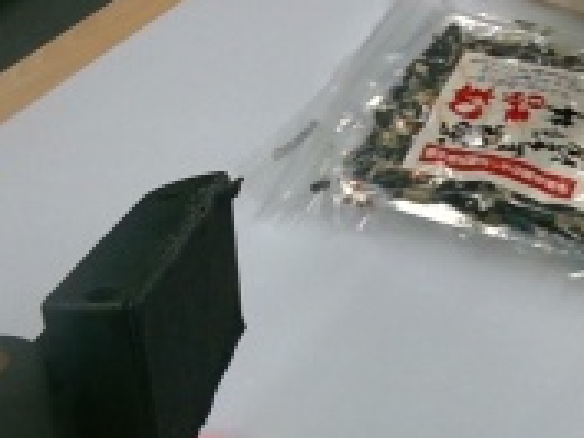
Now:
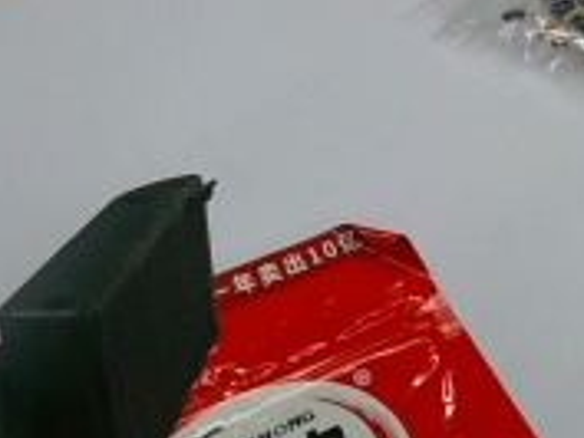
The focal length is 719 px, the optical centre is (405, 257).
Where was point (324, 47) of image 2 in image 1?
hidden
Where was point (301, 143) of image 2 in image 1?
hidden
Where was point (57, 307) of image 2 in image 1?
on the gripper
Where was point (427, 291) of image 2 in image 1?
out of view
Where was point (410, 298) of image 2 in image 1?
out of view
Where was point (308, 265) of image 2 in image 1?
out of view
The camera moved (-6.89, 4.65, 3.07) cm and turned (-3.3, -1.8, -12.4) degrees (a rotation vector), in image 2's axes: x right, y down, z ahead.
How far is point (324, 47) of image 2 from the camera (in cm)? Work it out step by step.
Same point in image 1: hidden, so can't triangulate
Estimated depth ≈ 32.6 cm
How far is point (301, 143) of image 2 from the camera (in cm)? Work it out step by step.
Same point in image 1: hidden, so can't triangulate
Estimated depth ≈ 29.2 cm
